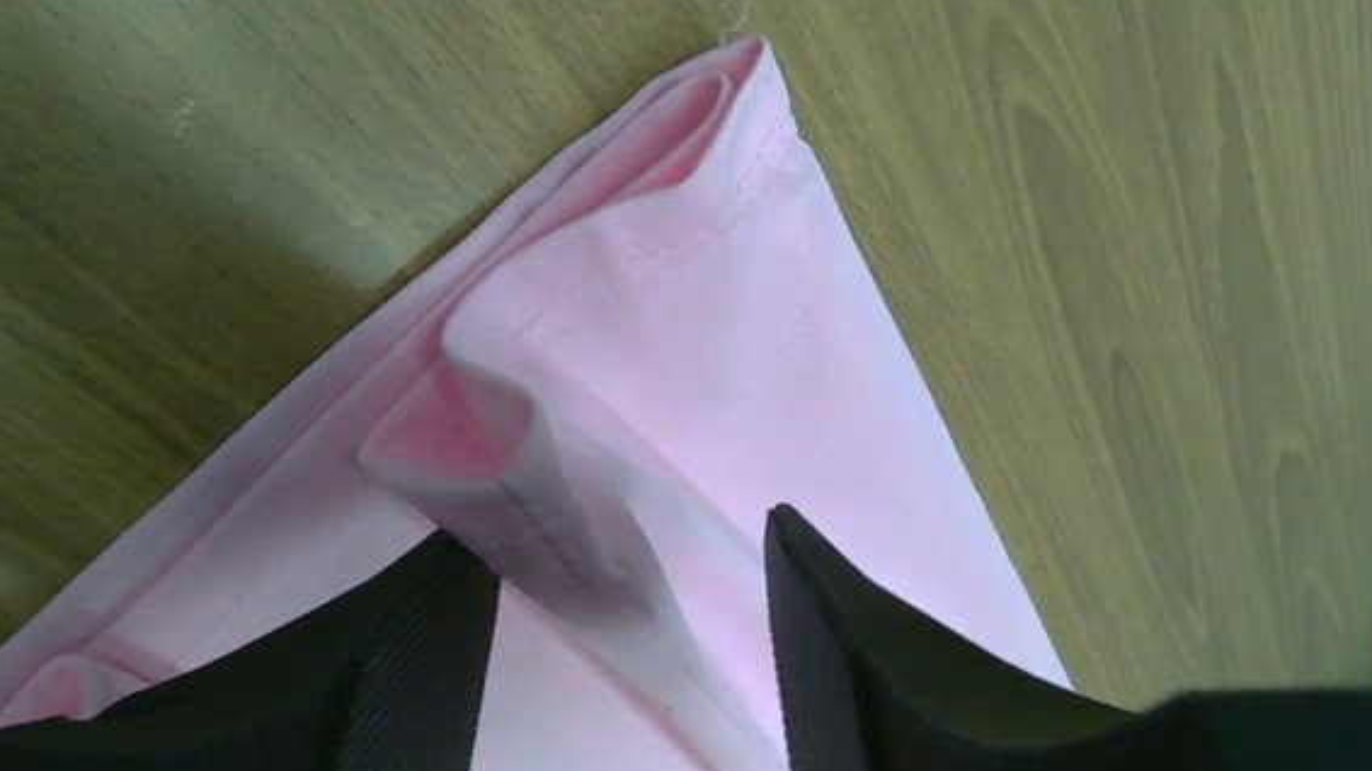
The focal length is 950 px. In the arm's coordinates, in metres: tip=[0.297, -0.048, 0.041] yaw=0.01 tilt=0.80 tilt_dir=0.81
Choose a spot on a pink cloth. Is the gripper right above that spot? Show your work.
Pink cloth: at (655, 352)
Where the gripper would land: (561, 472)
Offset right in the picture ≈ 0.024 m
Offset up in the picture ≈ 0.017 m
Picture right, in the arm's axes = (cos(yaw), sin(yaw)) = (cos(0.01), sin(0.01)) = (1.000, 0.010)
Picture up, in the arm's axes = (-sin(yaw), cos(yaw)) = (-0.010, 1.000)
Move = offset right × picture right + offset up × picture up = 0.024 × (1.000, 0.010) + 0.017 × (-0.010, 1.000) = (0.024, 0.017) m
New position = tip + move = (0.297, -0.048) + (0.024, 0.017) = (0.321, -0.031) m
Length of the move = √(0.024² + 0.017²) = 0.029 m
Lined up (within 0.02 m)? 0.029 ≥ 0.02, so no
